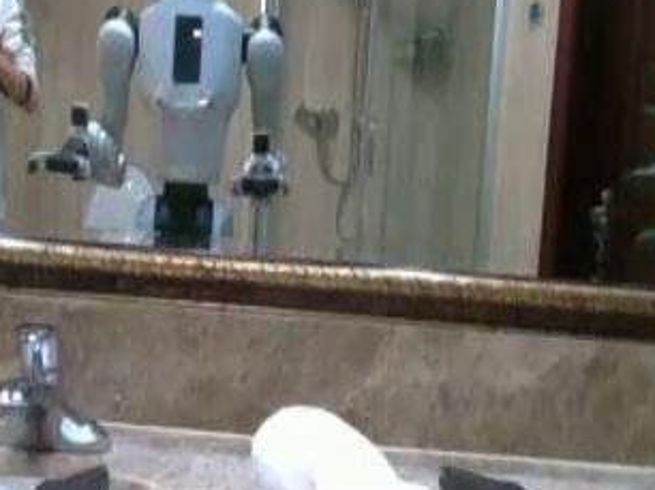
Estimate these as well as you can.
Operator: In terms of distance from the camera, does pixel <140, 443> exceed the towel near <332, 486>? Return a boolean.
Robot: True
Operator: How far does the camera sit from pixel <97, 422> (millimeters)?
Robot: 805
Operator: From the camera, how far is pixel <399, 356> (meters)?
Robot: 0.879
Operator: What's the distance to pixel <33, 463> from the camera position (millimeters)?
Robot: 745
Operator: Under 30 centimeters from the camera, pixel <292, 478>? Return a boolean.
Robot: False
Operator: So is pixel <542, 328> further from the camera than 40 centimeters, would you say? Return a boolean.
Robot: True
